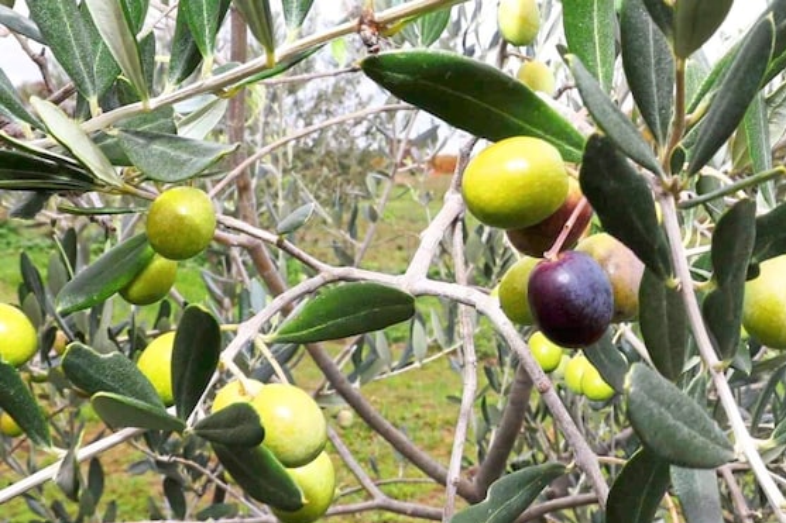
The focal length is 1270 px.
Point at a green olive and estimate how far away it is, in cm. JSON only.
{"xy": [515, 182], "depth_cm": 27.2}
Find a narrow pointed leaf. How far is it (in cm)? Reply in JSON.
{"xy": [472, 97], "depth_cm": 26.0}
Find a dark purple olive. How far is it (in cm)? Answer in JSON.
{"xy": [570, 299], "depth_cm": 27.0}
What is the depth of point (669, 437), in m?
0.236
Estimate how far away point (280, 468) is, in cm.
29.9
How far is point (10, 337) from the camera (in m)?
0.366
